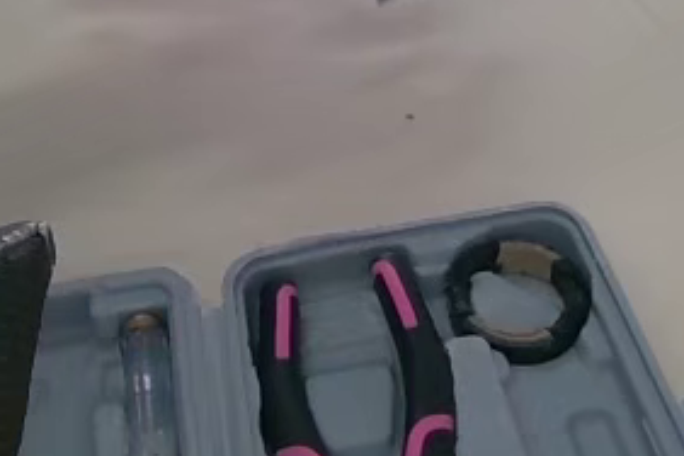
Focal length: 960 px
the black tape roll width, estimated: 4 cm
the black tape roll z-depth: 31 cm
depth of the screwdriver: 30 cm
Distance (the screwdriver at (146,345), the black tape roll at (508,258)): 12 cm
